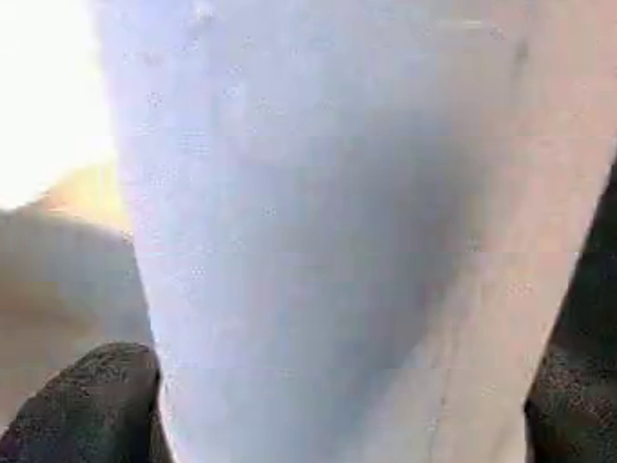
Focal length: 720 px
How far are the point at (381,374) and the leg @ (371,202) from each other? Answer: 1.7 centimeters
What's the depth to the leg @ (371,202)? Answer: 5.2 centimeters
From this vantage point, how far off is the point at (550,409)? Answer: 8.4 centimeters
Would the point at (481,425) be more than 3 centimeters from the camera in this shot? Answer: yes
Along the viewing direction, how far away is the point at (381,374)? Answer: 6.1 centimeters
